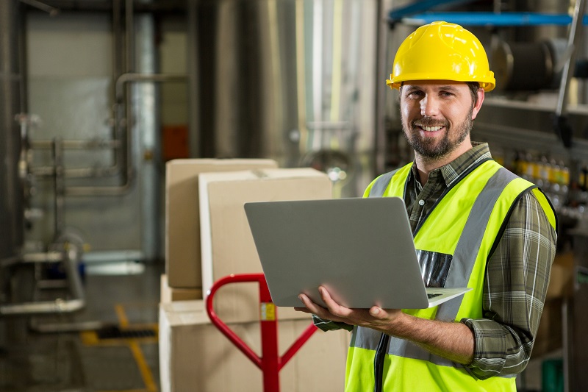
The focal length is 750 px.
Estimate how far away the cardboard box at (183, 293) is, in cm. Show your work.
Opposite edges: (160, 288), (201, 289)
True size ~ 19.5 cm
Apparent size = sqrt((201 - 160)**2 + (289 - 288)**2) = 41 px
Distance = focal length * true size / apparent size = 750 * 19.5 / 41 = 356.7 cm
